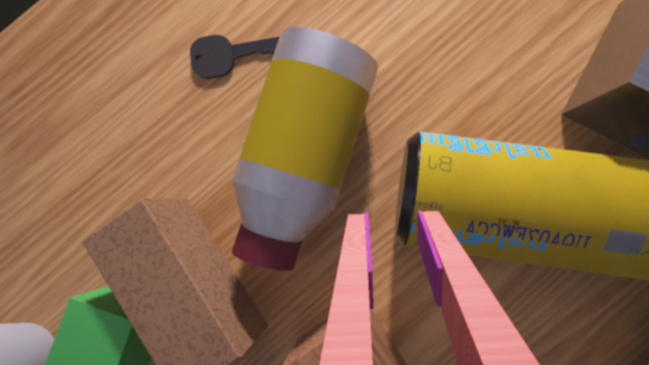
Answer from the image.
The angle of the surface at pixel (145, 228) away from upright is 90°.
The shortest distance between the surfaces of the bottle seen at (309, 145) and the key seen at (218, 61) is 1.3 cm.
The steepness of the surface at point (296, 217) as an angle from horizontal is 45°.
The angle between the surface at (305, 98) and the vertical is 86°.
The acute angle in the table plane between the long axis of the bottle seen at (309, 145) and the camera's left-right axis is 72°.
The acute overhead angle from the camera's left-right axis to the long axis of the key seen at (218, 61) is 9°.
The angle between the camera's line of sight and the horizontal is 82°.
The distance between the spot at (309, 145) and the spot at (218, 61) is 9.2 cm.
